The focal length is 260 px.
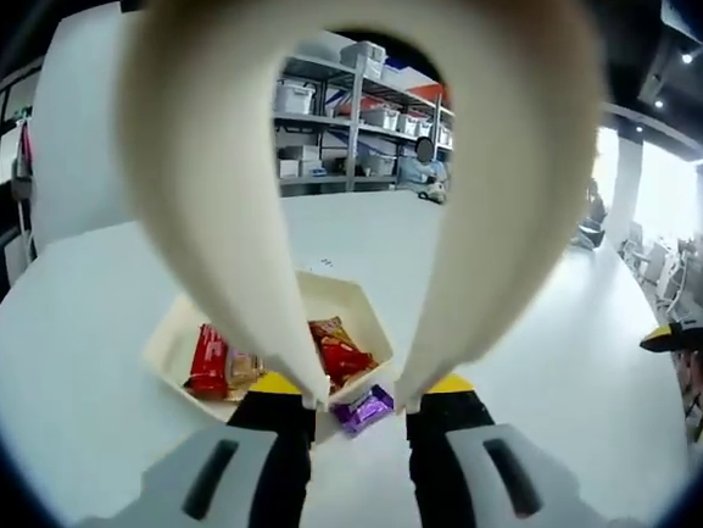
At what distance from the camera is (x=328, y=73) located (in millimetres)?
2072

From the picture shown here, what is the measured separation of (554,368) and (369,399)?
0.20 metres

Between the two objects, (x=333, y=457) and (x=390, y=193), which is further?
(x=390, y=193)

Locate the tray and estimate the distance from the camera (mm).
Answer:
(355,299), 258 mm

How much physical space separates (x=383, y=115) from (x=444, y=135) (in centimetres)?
142.7

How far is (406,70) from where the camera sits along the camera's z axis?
120.03 inches

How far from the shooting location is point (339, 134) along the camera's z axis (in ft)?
8.91

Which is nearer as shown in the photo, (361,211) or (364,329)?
(364,329)

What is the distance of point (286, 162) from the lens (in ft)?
7.25

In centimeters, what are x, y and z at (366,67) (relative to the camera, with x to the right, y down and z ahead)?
(12.7, -193.9, 201.2)

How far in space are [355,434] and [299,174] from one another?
243.9 centimetres

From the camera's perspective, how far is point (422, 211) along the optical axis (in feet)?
2.80

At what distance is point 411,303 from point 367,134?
297.9 centimetres

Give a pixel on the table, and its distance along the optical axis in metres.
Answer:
(550, 329), 0.250 metres

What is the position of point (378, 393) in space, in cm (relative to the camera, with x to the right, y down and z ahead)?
(1.9, 9.4, 17.1)

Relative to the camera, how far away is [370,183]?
104.37 inches

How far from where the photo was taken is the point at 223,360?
0.553 ft

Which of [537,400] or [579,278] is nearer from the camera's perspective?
[537,400]

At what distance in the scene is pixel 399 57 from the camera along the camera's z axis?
2.81 metres

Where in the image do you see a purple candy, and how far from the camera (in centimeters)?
(364, 409), 15.8 centimeters
